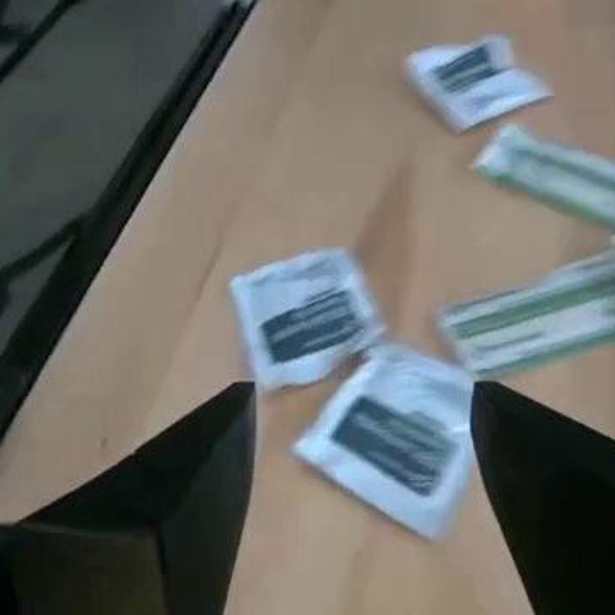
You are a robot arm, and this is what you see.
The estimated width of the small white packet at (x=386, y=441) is 2.0 inches.
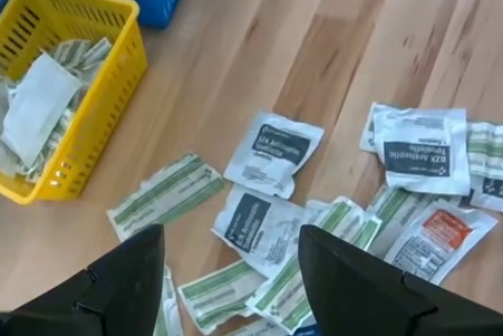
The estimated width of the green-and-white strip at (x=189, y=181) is 1.3 inches.
